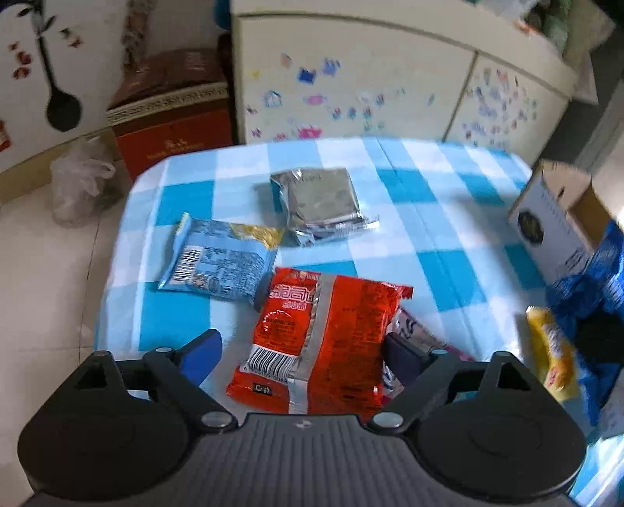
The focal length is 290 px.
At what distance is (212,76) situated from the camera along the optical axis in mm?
380

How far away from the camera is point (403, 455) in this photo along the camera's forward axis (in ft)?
0.159

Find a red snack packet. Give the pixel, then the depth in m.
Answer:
(323, 335), 0.130 m

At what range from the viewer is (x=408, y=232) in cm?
24.1

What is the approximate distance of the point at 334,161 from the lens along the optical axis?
0.287m

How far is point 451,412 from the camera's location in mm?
57

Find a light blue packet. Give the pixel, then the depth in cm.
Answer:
(222,257), 19.9 cm

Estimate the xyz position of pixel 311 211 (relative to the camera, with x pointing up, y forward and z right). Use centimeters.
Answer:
(4.2, 21.4, 0.6)

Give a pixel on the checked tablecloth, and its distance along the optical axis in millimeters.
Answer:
(436,233), 243 millimeters

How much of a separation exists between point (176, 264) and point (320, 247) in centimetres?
11.2

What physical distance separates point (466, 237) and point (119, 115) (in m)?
0.512

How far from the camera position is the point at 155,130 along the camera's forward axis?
0.400m

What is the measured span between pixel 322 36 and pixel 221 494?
306 mm

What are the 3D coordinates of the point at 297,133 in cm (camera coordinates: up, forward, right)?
(14.9, 29.9, -0.7)

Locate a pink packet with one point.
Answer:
(413, 327)

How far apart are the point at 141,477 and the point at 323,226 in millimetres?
192

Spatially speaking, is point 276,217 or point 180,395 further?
point 276,217

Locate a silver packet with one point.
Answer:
(320, 203)

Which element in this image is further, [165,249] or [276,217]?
[276,217]

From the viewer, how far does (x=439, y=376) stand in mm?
77

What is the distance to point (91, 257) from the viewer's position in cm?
52.3

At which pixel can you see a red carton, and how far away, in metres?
[175,132], 0.419 metres

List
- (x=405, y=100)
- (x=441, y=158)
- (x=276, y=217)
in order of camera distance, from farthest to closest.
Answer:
(x=441, y=158) > (x=405, y=100) > (x=276, y=217)
